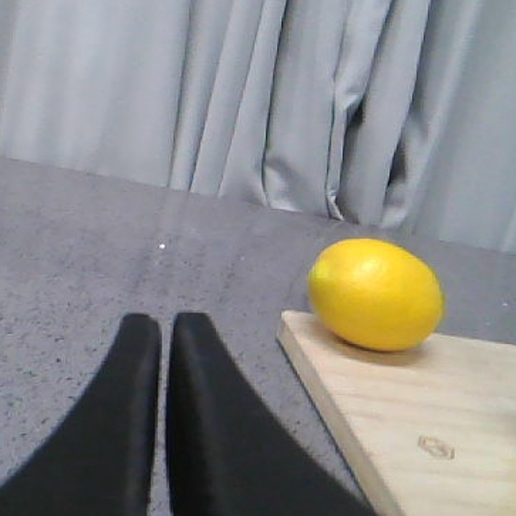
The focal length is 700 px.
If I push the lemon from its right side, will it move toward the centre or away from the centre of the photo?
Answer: toward the centre
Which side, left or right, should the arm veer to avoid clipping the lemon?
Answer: left
